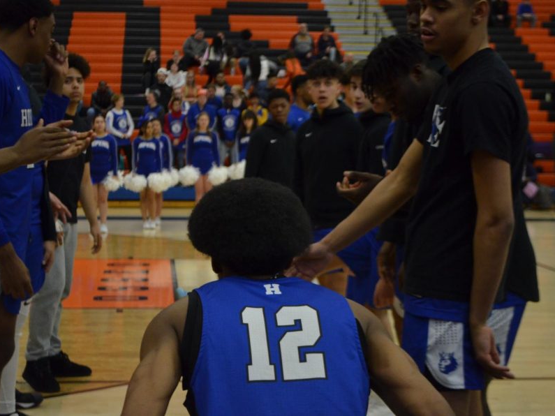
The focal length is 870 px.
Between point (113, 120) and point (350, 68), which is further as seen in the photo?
point (113, 120)

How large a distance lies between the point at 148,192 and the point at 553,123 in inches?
406

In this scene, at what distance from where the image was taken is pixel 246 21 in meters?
23.3

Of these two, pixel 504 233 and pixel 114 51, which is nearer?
pixel 504 233

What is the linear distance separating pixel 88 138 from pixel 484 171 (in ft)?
5.51

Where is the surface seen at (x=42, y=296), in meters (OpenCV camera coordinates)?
(-1.26, 0.48, 4.67)

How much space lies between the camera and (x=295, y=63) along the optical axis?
19507 millimetres

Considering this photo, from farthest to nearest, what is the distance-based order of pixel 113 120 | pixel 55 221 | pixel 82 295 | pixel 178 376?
pixel 113 120 → pixel 82 295 → pixel 55 221 → pixel 178 376

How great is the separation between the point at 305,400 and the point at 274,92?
18.2ft

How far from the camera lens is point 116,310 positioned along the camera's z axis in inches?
270

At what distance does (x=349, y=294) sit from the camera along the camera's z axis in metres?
5.19

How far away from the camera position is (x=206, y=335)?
1725mm

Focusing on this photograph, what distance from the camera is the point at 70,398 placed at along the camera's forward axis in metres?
4.57

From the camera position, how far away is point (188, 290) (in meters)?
7.74

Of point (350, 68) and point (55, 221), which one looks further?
point (350, 68)

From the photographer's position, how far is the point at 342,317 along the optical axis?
1.79 metres

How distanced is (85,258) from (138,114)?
9445 mm

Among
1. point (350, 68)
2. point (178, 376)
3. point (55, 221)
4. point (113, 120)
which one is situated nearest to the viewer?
point (178, 376)

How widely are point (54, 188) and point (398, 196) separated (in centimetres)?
253

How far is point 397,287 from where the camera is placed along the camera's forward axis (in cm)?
371

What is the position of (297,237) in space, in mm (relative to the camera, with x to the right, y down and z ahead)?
(42, 63, 1859)

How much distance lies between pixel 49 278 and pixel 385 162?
189 cm

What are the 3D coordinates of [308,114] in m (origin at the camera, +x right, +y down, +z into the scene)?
(0.36, -1.11, 10.35)
